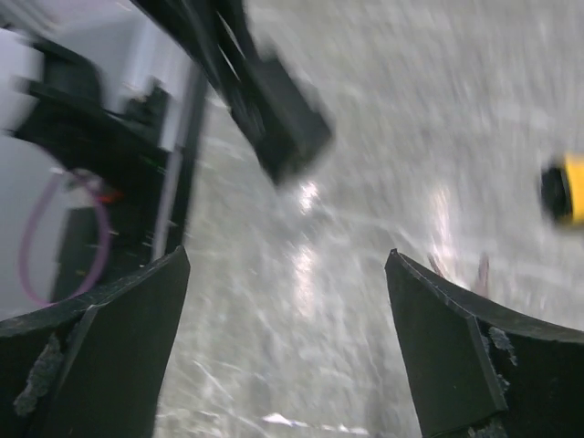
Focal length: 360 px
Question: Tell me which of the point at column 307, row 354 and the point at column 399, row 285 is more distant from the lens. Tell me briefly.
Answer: The point at column 307, row 354, it's more distant.

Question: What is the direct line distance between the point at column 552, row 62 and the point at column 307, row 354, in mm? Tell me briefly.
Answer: Approximately 346 millimeters.

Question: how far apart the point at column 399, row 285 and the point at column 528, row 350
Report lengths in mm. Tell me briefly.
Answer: Around 74 millimeters.

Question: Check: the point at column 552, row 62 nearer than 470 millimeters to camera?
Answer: Yes

